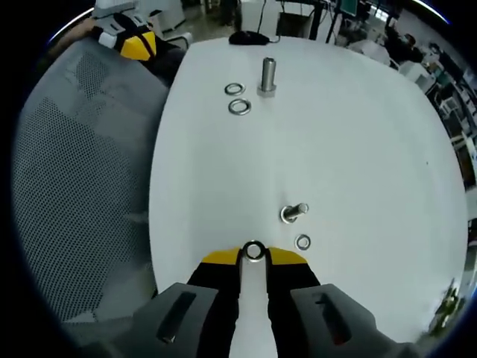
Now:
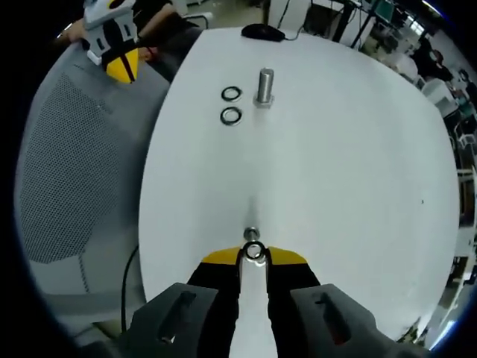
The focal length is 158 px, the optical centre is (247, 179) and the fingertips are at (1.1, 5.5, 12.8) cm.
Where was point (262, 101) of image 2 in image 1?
[267, 90]
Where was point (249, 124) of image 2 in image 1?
[256, 112]
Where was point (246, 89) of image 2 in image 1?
[247, 84]
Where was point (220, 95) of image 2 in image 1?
[223, 91]
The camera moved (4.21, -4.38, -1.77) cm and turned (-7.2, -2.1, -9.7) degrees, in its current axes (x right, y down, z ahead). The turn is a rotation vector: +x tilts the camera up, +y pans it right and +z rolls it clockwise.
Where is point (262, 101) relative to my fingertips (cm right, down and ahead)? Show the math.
In image 1: (267, 90)
Lens distortion: too large to triangulate
Estimated depth ≈ 22.7 cm
Right of the camera ≈ 2.4 cm
Down from the camera ≈ -12.2 cm
From the fingertips = (right, down, depth) − fingertips = (2.4, -12.2, 22.7) − (1.1, 5.5, 12.8) = (1.3, -17.7, 9.9) cm
Between the fingers? no
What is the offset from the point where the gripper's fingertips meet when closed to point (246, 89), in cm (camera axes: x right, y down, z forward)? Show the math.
In image 1: (247, 84)
Lens distortion: too large to triangulate
Estimated depth ≈ 24.6 cm
Right of the camera ≈ -0.2 cm
Down from the camera ≈ -15.7 cm
From the fingertips = (right, down, depth) − fingertips = (-0.2, -15.7, 24.6) − (1.1, 5.5, 12.8) = (-1.3, -21.2, 11.8) cm
Between the fingers? no
